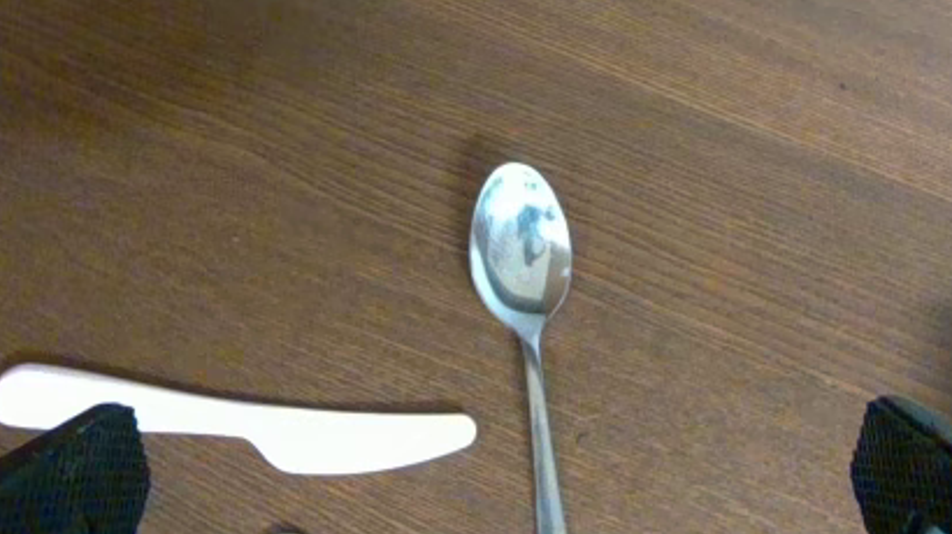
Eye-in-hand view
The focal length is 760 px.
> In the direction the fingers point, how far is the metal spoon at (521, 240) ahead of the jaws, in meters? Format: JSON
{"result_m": 0.184}
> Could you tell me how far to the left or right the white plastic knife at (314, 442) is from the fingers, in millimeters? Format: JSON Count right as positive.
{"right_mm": -69}
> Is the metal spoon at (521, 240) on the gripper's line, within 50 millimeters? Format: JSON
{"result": false}
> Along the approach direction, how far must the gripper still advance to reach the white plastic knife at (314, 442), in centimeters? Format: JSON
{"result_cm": 13.2}
